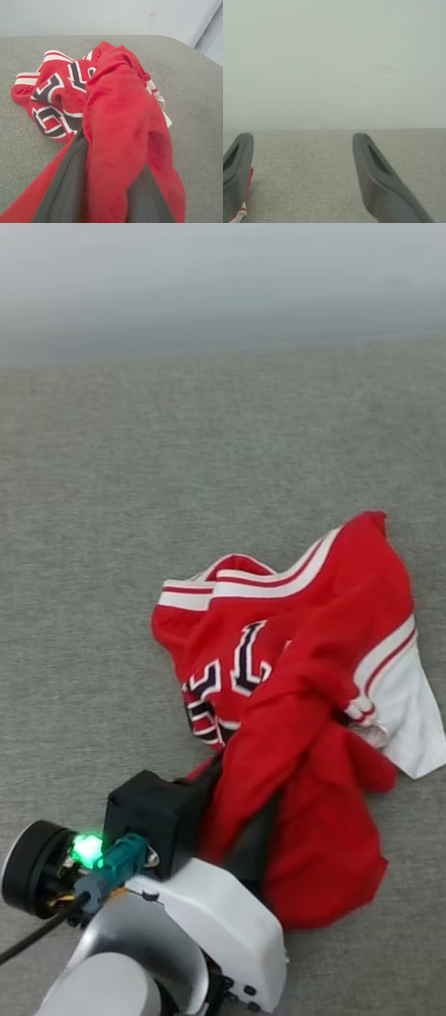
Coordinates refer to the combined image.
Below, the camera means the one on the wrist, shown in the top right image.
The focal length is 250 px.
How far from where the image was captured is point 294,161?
0.374m

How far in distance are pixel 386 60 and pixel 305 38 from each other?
193 mm

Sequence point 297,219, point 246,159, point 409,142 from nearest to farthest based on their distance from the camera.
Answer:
1. point 246,159
2. point 297,219
3. point 409,142

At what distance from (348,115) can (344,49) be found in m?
0.170

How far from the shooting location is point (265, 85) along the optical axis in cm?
61.3

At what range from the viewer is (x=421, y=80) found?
630mm

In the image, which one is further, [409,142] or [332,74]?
[332,74]

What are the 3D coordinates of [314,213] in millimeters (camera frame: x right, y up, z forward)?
(-24, -119, 284)

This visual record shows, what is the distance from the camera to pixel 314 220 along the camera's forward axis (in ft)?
0.906

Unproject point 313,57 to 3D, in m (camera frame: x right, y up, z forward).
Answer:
(-0.052, 0.127, 0.592)

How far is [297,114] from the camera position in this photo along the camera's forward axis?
654 mm

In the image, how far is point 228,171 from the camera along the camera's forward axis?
8.0 cm

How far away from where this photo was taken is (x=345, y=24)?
0.564 meters

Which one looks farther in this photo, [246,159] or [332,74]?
[332,74]

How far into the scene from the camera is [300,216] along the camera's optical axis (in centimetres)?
27.8

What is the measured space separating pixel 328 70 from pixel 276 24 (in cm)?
15.9

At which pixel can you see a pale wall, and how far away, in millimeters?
(300, 36), 569 millimeters

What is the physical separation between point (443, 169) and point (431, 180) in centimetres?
3.8
